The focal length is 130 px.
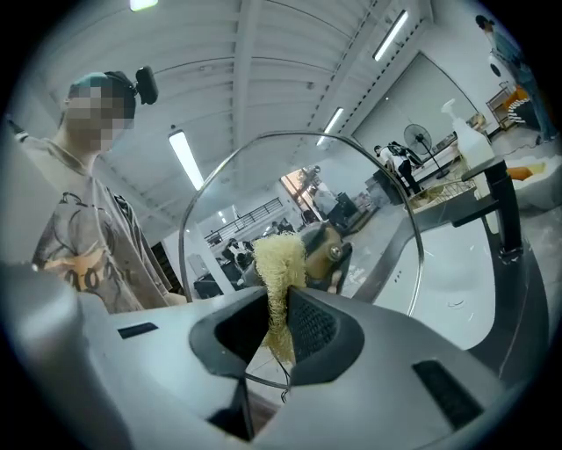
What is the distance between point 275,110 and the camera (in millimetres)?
2021

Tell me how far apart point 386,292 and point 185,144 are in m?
2.154

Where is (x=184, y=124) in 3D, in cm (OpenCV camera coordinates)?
(-131.9, -135.2, 134.0)

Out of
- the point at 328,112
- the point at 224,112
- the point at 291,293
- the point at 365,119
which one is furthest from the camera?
the point at 365,119

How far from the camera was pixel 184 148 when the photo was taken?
4.389 ft

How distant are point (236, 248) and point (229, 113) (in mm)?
2135

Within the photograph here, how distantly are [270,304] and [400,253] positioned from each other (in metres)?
0.553

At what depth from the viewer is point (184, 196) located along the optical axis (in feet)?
8.623

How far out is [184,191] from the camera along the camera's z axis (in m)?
2.511

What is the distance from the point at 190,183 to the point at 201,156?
2.301 ft

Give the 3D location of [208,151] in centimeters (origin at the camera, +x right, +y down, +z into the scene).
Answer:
(-129.1, -127.0, 205.1)

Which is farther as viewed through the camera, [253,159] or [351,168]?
[351,168]

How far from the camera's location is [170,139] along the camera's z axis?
1110 mm

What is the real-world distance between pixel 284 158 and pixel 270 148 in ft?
2.822

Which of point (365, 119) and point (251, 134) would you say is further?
point (365, 119)

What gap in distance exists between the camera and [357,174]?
13.396 ft

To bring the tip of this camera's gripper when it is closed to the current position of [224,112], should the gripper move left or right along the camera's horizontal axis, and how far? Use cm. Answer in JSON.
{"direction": "left", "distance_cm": 82.6}

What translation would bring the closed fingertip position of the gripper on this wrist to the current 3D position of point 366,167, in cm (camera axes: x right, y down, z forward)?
(289.5, -188.6, 368.9)

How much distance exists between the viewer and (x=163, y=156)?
5.021ft

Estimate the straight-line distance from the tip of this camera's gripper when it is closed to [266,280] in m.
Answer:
0.007

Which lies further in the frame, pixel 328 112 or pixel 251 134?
pixel 328 112

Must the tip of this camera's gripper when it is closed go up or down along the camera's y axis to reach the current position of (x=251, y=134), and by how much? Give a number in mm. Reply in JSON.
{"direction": "up", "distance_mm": 1765}

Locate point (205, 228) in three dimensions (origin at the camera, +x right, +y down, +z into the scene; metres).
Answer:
(-2.154, 0.172, 3.541)

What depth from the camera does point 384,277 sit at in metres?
0.360

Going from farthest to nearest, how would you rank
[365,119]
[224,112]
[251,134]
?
[365,119]
[251,134]
[224,112]

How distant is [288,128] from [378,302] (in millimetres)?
3384

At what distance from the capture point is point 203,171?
239.8cm
